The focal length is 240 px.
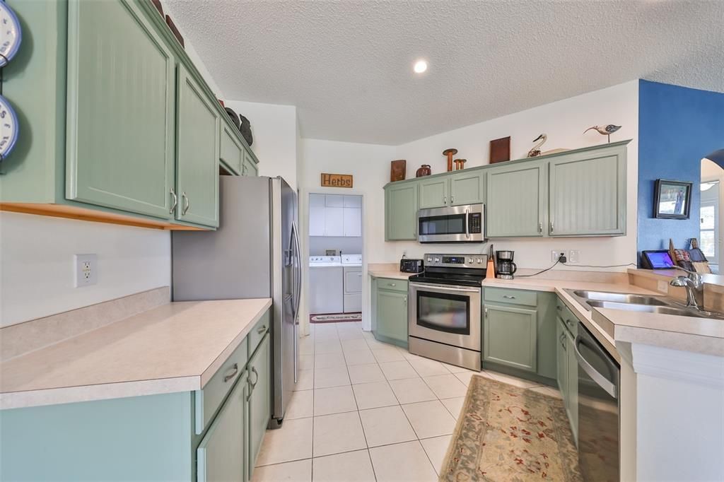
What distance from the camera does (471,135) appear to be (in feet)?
9.90

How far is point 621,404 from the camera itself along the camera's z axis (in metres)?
0.77

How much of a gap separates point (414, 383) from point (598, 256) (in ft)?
6.87

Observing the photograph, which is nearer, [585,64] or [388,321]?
[585,64]

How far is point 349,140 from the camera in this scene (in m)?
3.43

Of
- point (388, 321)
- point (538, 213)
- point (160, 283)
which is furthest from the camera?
point (388, 321)

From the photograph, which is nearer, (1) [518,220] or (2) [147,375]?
(2) [147,375]

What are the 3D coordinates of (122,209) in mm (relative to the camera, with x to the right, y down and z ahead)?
(-774, -102, 791)

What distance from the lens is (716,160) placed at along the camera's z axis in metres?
2.44

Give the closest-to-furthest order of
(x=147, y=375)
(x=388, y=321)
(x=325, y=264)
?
(x=147, y=375)
(x=388, y=321)
(x=325, y=264)

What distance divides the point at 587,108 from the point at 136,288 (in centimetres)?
383

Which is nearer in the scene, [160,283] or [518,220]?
[160,283]

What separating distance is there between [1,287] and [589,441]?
7.57 ft

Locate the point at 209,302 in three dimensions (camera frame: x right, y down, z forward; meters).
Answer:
(-0.95, 0.38, 1.52)

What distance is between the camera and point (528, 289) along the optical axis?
83.8 inches

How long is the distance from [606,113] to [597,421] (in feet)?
8.69

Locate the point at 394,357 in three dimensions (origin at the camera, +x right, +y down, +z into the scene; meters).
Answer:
(0.35, 1.28, 2.68)

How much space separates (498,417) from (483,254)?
1.63 meters

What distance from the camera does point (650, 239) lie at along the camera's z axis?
2172 millimetres

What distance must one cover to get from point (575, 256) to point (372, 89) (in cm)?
257

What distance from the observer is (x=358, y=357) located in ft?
8.75

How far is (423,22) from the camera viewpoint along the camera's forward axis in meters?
1.61

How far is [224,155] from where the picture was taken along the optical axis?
63.6 inches
